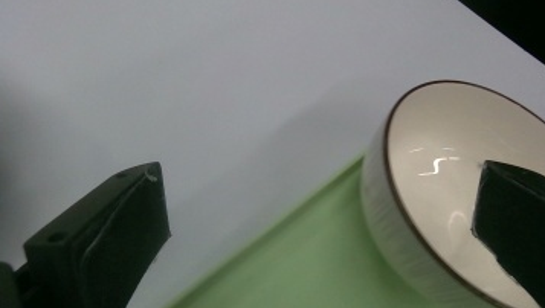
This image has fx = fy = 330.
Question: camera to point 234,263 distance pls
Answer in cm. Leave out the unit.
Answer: 15

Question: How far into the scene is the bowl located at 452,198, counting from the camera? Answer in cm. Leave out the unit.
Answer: 20

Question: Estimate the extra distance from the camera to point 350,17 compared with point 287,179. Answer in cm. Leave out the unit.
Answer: 9

